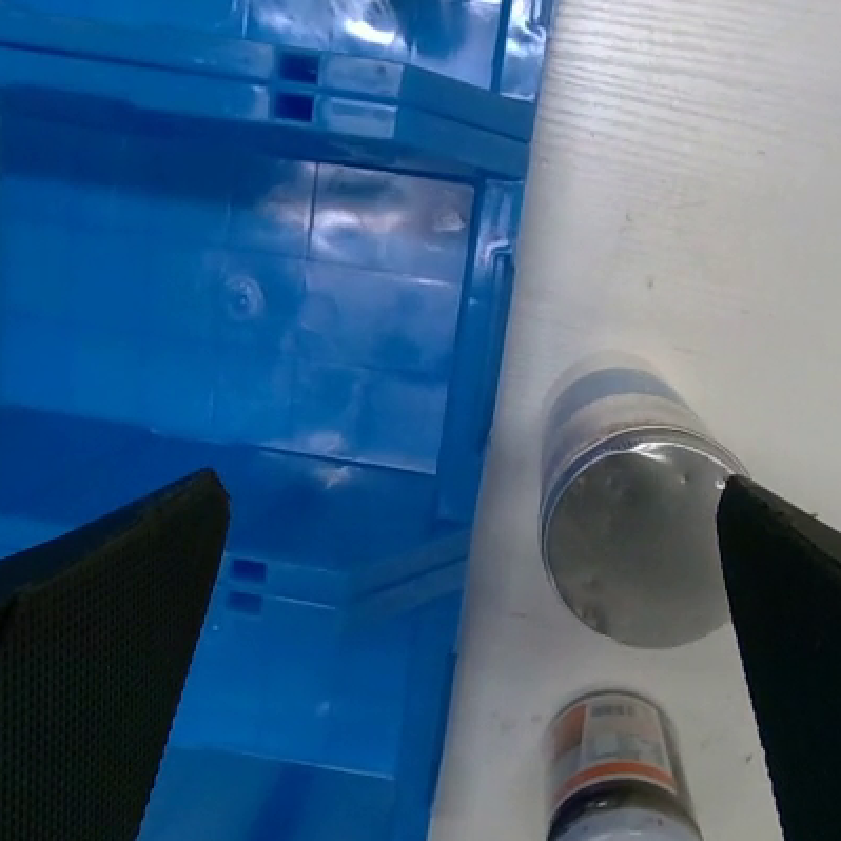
Tell me how far the end effector's fingertips are from the short round-lidded jar located at 622,835. (in centimeters) Just the number.
=> 20.1
The blue bin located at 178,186 within 13 cm of the fingers' ends? (yes/no)
=> No.
